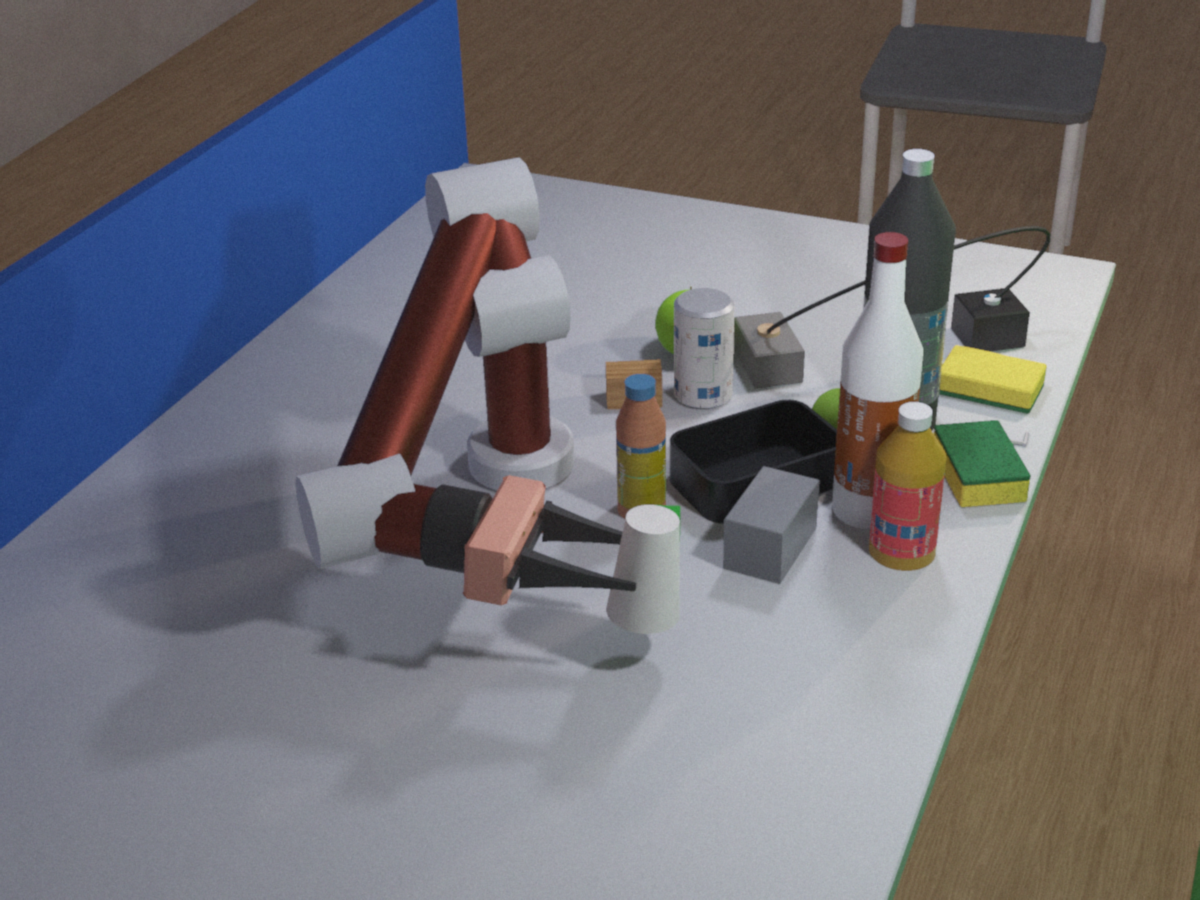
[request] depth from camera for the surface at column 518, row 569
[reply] Around 4.6 feet.
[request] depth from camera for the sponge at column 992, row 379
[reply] Around 6.0 feet.
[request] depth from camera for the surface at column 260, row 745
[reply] Around 4.6 feet.
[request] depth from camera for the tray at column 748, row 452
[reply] Around 5.8 feet.
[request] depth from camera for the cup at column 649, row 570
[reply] Around 4.6 feet.
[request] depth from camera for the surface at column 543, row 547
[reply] Around 5.3 feet.
